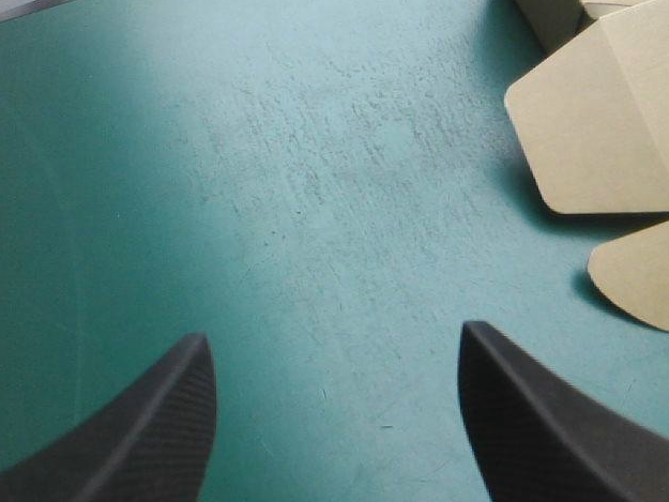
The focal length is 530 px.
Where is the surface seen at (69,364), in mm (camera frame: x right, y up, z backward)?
(-211, -90, -428)

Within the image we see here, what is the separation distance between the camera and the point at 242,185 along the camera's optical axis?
50.3 cm

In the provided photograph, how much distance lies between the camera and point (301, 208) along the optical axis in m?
0.49

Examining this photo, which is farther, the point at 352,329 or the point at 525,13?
the point at 525,13

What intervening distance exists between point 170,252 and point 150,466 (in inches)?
15.99

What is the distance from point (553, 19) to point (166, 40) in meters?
0.43

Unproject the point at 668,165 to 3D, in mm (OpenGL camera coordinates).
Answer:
(249, 64, -400)

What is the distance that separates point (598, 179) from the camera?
42.8cm

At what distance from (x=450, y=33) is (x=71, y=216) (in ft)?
1.45

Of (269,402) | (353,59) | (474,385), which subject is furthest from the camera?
(353,59)

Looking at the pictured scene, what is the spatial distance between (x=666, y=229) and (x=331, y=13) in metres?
0.42

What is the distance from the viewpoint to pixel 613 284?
42.9 centimetres

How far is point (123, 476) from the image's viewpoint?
74 mm

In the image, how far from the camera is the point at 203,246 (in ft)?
1.55

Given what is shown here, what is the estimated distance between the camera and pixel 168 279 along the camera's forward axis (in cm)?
45.9

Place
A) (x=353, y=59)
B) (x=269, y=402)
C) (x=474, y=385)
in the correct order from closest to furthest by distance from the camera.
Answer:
(x=474, y=385) → (x=269, y=402) → (x=353, y=59)

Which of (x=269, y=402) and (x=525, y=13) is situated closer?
(x=269, y=402)

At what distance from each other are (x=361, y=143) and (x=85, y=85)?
0.32m

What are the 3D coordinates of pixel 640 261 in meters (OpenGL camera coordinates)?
(0.245, -0.008, -0.432)

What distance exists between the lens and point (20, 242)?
1.597ft

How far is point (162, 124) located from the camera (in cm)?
54.7

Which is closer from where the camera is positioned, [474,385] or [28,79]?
[474,385]

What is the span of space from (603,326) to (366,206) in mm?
214
